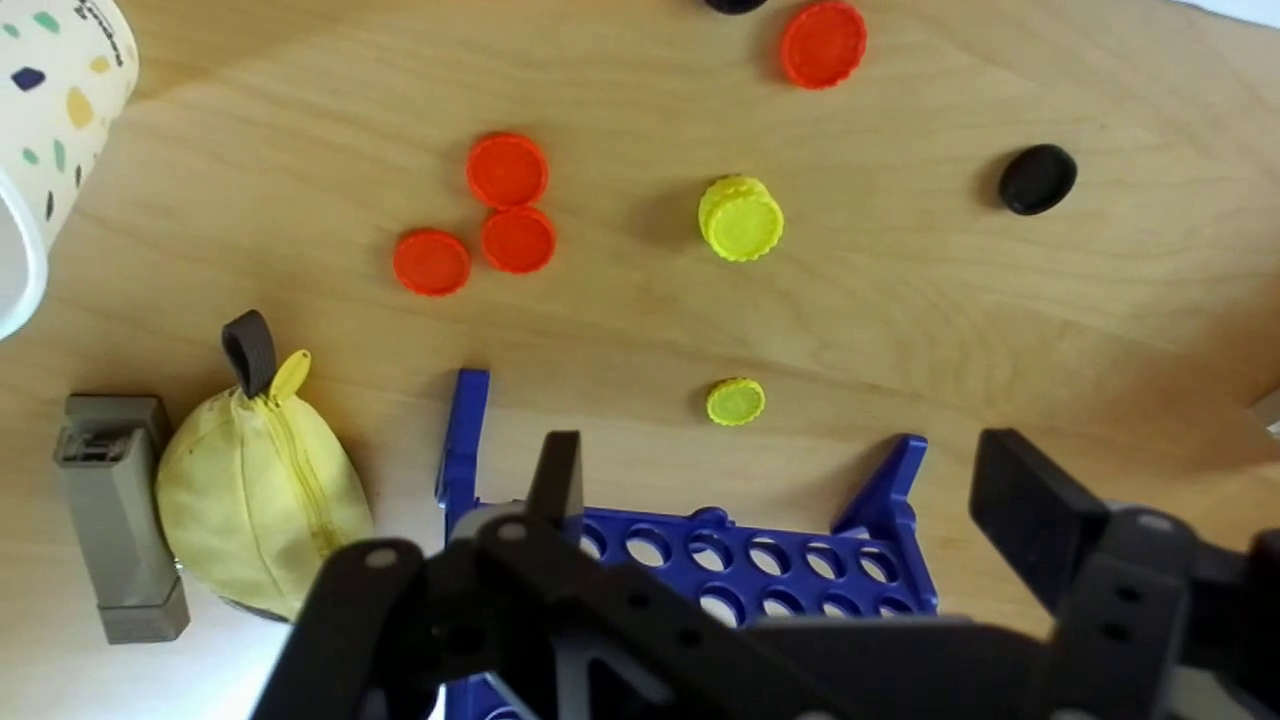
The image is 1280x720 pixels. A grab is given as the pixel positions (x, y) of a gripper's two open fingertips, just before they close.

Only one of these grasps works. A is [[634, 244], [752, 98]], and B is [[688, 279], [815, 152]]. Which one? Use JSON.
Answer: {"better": "B", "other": "misses"}

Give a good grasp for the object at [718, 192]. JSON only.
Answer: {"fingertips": [[678, 238], [797, 186]]}

